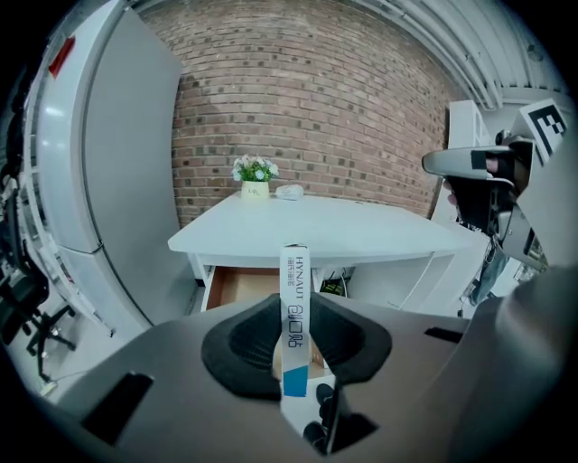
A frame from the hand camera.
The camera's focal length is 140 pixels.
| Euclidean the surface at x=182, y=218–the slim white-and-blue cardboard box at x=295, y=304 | 0.93 m |
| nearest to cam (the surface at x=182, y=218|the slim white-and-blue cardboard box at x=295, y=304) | the slim white-and-blue cardboard box at x=295, y=304 |
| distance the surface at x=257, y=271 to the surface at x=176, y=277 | 0.59 m |
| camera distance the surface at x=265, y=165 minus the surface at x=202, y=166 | -0.12 m |
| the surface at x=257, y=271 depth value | 0.47 m |
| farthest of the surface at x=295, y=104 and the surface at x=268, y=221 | the surface at x=295, y=104 |
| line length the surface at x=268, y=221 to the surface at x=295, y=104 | 0.68 m |
